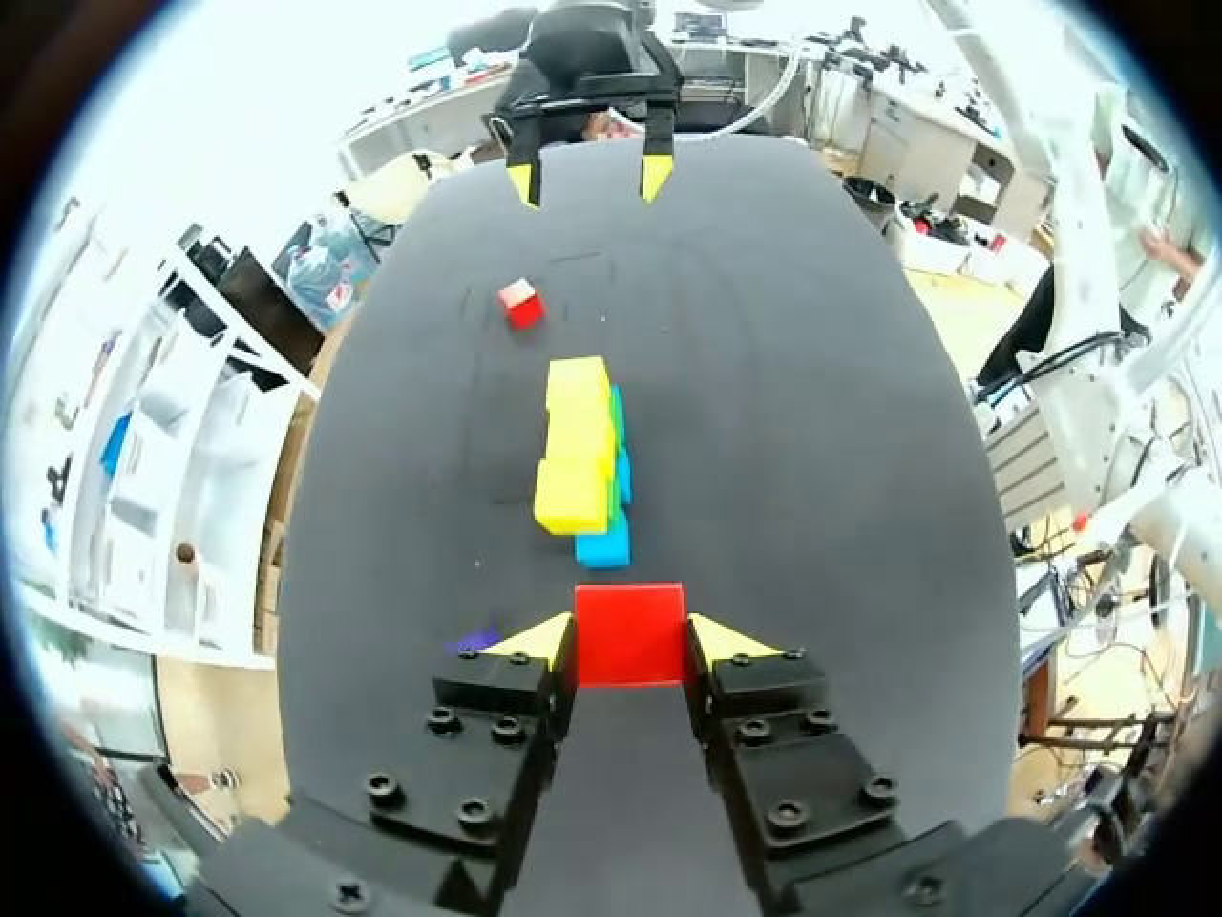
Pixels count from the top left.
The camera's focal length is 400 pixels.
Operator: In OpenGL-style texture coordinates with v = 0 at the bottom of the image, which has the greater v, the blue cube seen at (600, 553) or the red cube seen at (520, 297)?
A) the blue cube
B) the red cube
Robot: B
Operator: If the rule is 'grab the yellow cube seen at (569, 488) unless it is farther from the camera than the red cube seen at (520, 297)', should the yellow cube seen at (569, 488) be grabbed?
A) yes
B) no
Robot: A
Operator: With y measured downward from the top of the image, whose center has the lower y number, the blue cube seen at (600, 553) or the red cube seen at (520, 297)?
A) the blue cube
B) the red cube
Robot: B
